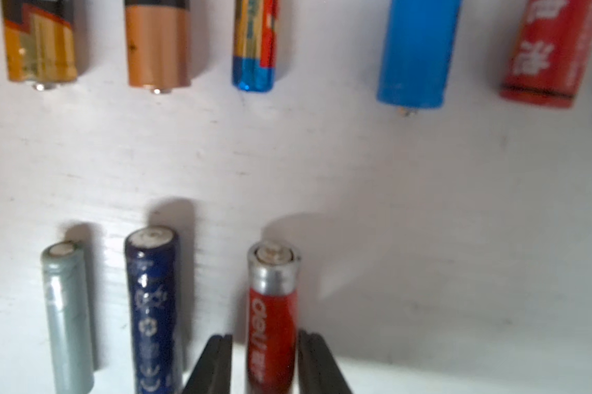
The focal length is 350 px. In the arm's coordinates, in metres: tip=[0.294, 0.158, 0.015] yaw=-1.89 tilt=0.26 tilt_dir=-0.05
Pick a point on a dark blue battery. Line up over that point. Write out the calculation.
Dark blue battery: at (154, 243)
Where the gripper would land: (260, 353)
Gap right in the picture ≈ -0.026 m
Gap up in the picture ≈ 0.032 m
Picture right, in the arm's axes = (cos(yaw), sin(yaw)) = (cos(-1.89), sin(-1.89)) = (-0.314, -0.949)
Picture up, in the arm's axes = (-sin(yaw), cos(yaw)) = (0.949, -0.314)
Move = gap right × picture right + gap up × picture up = -0.026 × (-0.314, -0.949) + 0.032 × (0.949, -0.314) = (0.039, 0.015) m
Target = tip + move = (0.294, 0.158) + (0.039, 0.015) = (0.333, 0.173) m
Distance to move = √(0.039² + 0.015²) = 0.042 m
Lined up before moving (within 0.02 m)? 0.042 ≥ 0.02, so no
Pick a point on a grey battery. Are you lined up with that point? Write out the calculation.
Grey battery: at (64, 265)
Where the gripper would land: (260, 353)
Gap right in the picture ≈ -0.051 m
Gap up in the picture ≈ 0.024 m
Picture right, in the arm's axes = (cos(yaw), sin(yaw)) = (cos(-1.89), sin(-1.89)) = (-0.314, -0.949)
Picture up, in the arm's axes = (-sin(yaw), cos(yaw)) = (0.949, -0.314)
Move = gap right × picture right + gap up × picture up = -0.051 × (-0.314, -0.949) + 0.024 × (0.949, -0.314) = (0.039, 0.041) m
Target = tip + move = (0.294, 0.158) + (0.039, 0.041) = (0.333, 0.199) m
Distance to move = √(0.039² + 0.041²) = 0.057 m
Lined up (within 0.02 m)? 0.057 ≥ 0.02, so no
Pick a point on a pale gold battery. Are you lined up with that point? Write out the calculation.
Pale gold battery: at (157, 25)
Where the gripper would land: (260, 353)
Gap right in the picture ≈ -0.022 m
Gap up in the picture ≈ 0.079 m
Picture right, in the arm's axes = (cos(yaw), sin(yaw)) = (cos(-1.89), sin(-1.89)) = (-0.314, -0.949)
Picture up, in the arm's axes = (-sin(yaw), cos(yaw)) = (0.949, -0.314)
Move = gap right × picture right + gap up × picture up = -0.022 × (-0.314, -0.949) + 0.079 × (0.949, -0.314) = (0.082, -0.004) m
Target = tip + move = (0.294, 0.158) + (0.082, -0.004) = (0.376, 0.154) m
Distance to move = √(0.082² + (-0.004)²) = 0.082 m
Lined up (within 0.02 m)? 0.082 ≥ 0.02, so no
